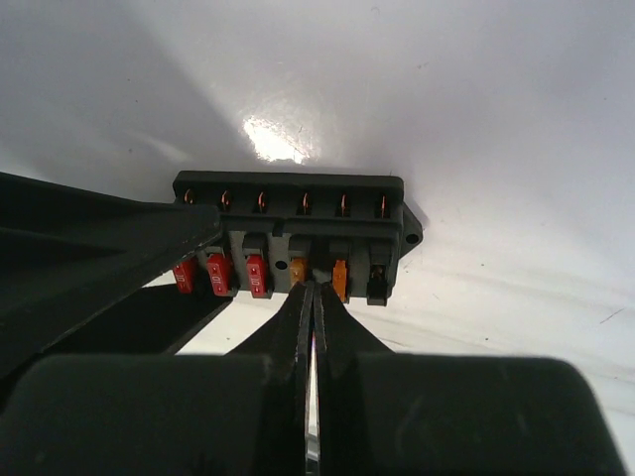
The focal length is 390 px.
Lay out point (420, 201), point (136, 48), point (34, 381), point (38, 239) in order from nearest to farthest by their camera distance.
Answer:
point (34, 381) → point (38, 239) → point (136, 48) → point (420, 201)

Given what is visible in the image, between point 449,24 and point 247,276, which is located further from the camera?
point 247,276

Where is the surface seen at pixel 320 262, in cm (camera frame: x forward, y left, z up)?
(14.6, 0.0, -0.8)

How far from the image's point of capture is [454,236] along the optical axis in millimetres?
165

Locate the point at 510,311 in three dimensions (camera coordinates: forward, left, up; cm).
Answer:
(19.4, -9.5, -3.6)

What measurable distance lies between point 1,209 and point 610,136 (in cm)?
18.9

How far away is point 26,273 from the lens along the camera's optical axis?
0.098m

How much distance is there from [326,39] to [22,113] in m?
0.127

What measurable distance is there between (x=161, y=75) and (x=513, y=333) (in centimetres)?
20.4

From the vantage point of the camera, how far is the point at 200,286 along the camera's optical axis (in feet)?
0.518

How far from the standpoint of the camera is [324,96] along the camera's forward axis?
0.131 meters

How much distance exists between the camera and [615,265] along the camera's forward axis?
0.164 m

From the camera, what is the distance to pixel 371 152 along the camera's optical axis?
0.143 meters

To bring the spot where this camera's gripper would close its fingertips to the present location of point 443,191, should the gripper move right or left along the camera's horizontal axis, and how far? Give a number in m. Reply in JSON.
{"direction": "right", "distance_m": 0.053}

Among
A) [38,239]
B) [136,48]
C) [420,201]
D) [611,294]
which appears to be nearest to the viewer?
[38,239]

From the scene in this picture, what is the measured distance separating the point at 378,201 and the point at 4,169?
170 millimetres

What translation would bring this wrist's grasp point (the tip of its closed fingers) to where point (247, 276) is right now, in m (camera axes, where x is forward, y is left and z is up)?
(0.007, 0.023, 0.004)

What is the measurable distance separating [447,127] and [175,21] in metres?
0.095

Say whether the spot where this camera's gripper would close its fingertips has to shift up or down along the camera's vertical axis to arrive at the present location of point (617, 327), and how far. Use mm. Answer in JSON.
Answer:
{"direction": "down", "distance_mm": 25}

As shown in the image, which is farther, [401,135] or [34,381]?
[401,135]

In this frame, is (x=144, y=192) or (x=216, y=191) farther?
(x=144, y=192)

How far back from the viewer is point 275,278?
156 mm

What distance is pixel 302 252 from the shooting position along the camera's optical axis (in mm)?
140

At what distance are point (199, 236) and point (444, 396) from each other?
0.363 feet

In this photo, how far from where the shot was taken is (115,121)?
150mm

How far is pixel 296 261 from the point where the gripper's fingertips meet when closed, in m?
0.013

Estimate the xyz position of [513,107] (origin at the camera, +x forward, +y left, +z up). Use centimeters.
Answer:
(12.5, -6.2, 4.3)
